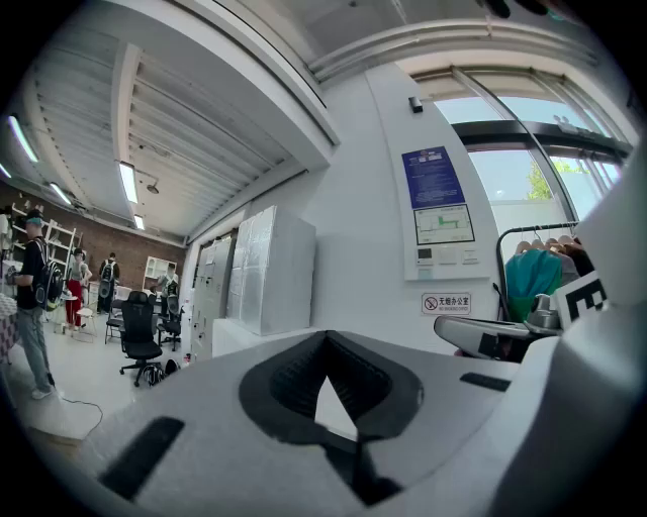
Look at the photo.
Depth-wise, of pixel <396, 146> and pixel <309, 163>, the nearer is pixel <396, 146>.
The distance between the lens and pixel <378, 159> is 1.007 m.
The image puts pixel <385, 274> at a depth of 0.800 m.
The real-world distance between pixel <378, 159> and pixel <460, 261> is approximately 0.909 m.
